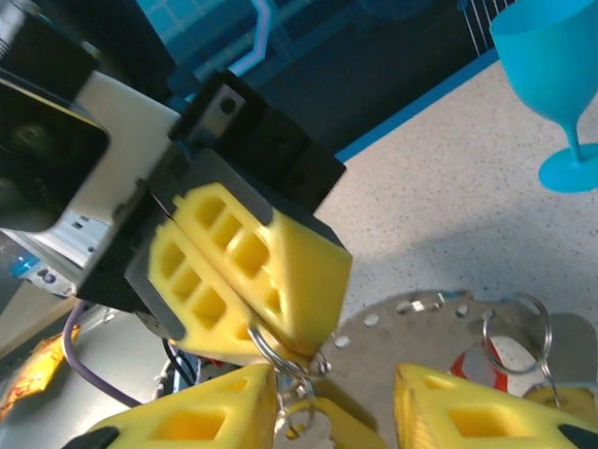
(1) If a person looks straight into the lens, is the round metal tag at [439, 328] on their left side relative to the yellow-headed key at [322, 442]?
Solution: yes
(2) Reading the image line by line, starting at the top like a page of text, which of the yellow-headed key at [322, 442] or the round metal tag at [439, 328] comes later?
Solution: the yellow-headed key
(3) To move the view from the round metal tag at [439, 328] over to the yellow-headed key at [322, 442], should the camera pan right or left?
Solution: left
